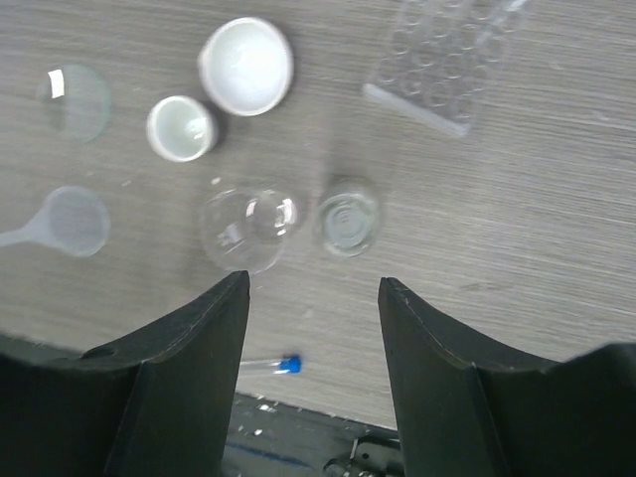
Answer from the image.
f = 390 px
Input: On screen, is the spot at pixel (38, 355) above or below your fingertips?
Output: In the image, the spot at pixel (38, 355) is below the fingertips.
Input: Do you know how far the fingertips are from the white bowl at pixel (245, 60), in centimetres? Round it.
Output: Estimated at 20 cm.
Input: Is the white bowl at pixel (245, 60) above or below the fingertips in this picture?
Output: The white bowl at pixel (245, 60) appears above the fingertips in the picture.
